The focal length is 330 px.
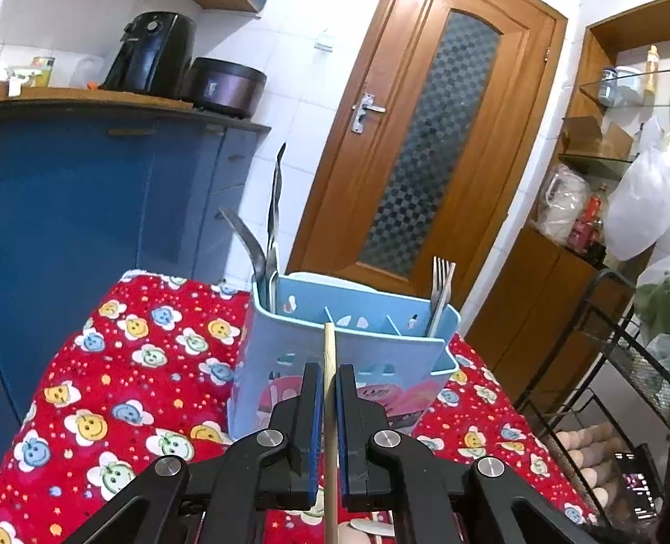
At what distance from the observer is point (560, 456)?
0.378 meters

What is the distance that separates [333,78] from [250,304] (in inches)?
51.95

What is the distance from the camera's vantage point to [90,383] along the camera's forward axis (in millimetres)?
229

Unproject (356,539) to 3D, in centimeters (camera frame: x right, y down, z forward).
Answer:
(1.6, 19.5, 18.4)

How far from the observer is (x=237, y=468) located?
0.063m

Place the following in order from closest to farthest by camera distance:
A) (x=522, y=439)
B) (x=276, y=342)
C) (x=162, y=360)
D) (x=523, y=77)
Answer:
1. (x=276, y=342)
2. (x=162, y=360)
3. (x=522, y=439)
4. (x=523, y=77)

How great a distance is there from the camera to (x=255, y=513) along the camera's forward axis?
0.051 m

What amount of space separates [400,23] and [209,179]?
102.9 cm

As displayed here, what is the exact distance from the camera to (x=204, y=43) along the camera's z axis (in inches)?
46.60

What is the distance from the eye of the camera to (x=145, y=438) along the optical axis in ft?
0.668

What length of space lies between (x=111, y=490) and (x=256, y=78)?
1.247m

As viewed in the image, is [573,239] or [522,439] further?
[573,239]

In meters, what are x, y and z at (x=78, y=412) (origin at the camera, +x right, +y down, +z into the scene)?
(-0.211, 0.113, 0.193)

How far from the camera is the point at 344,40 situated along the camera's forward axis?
116.8 centimetres

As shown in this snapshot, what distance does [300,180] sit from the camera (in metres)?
1.411

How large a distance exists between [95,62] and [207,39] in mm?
640

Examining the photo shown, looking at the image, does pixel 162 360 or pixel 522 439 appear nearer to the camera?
pixel 162 360

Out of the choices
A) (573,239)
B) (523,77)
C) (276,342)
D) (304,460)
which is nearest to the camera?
(304,460)

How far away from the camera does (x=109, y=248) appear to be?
59.4 centimetres

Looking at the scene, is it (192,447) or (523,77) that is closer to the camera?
(192,447)

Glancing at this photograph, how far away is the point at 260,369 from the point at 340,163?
48.96 inches

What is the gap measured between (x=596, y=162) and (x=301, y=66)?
1244 mm

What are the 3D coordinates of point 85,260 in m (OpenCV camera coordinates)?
(-0.492, -0.029, 0.519)
